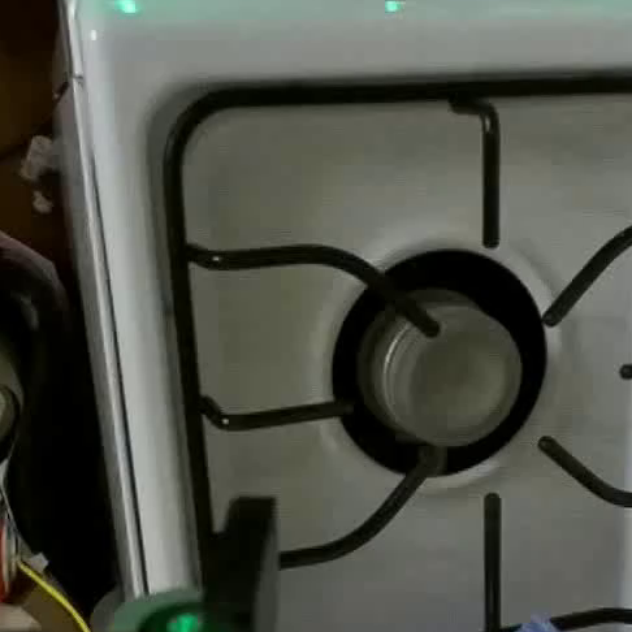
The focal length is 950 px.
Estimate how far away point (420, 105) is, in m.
0.372
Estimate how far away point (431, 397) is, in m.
0.400
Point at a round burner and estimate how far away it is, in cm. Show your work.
Pixel: (444, 390)
Edge pixels: (439, 250), (439, 446)
Span in the image = 446 - 250 = 196 px
Physical span ≈ 8.2 cm
Depth = focal length × physical span / span in the image = 950 × 8.2 / 196 = 39.7 cm
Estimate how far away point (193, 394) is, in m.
0.365
